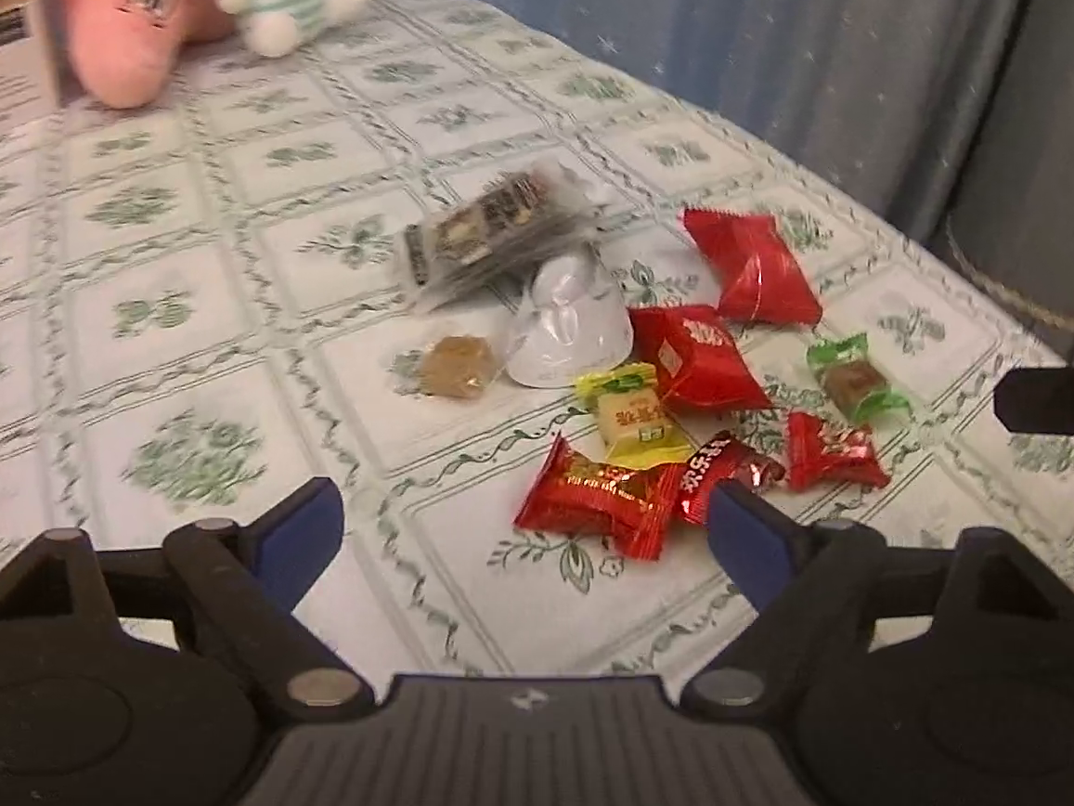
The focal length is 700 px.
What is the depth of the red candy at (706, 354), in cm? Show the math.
Physical size ≈ 3.1 cm
Edges: (659, 380), (733, 340)
Size in pixels = √((733 - 659)² + (380 - 340)²) = 84 px
Depth = focal length · physical size / size in pixels = 700 · 3.1 / 84 = 25.8 cm
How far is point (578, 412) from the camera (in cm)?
25.3
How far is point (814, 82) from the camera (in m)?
1.034
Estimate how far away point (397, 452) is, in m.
0.233
